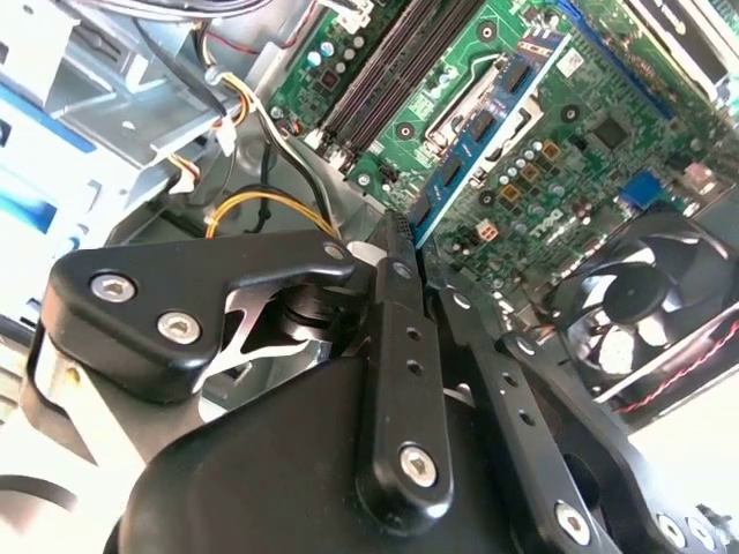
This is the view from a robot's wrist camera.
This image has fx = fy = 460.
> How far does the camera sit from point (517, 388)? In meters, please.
0.094
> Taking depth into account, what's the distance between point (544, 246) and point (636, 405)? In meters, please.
0.146
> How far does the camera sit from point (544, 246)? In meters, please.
0.338
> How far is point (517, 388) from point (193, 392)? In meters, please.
0.063
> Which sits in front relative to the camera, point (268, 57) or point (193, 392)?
point (193, 392)
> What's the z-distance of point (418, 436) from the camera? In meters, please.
0.070
